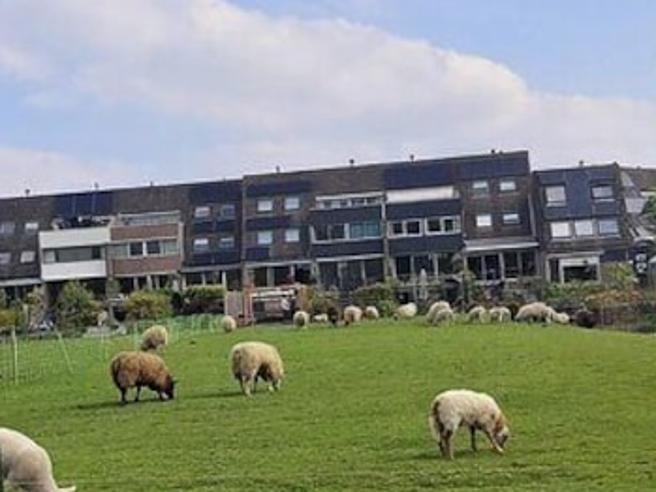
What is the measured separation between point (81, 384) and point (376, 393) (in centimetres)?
929

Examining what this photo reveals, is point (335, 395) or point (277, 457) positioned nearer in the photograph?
point (277, 457)

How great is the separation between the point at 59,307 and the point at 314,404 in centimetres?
5556

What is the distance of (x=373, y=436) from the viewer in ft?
60.3

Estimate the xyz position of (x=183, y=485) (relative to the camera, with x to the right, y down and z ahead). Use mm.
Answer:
(-1803, 2988, 14945)

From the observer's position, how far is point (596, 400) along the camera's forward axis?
69.3 ft

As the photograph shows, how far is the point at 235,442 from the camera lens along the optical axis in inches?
732

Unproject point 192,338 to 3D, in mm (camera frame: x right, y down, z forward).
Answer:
(-5523, 3795, 49217)

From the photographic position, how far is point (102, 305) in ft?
243

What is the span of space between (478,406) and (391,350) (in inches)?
724

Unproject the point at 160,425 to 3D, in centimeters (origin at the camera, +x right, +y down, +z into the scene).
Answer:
(-296, 318, 2125)

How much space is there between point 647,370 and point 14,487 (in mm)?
15457

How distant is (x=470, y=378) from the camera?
25456 millimetres

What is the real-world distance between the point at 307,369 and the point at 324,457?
14103 millimetres

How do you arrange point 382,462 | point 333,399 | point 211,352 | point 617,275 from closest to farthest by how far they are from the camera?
point 382,462
point 333,399
point 211,352
point 617,275

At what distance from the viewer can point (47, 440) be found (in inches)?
796

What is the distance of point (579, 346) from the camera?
33.6 m

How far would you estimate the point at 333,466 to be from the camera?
1589 centimetres

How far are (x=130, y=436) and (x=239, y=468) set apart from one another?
14.5ft

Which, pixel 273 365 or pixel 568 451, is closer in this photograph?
pixel 568 451

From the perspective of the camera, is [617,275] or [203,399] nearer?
[203,399]

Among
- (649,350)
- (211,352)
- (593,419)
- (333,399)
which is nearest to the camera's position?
(593,419)

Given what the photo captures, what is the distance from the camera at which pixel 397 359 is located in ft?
102
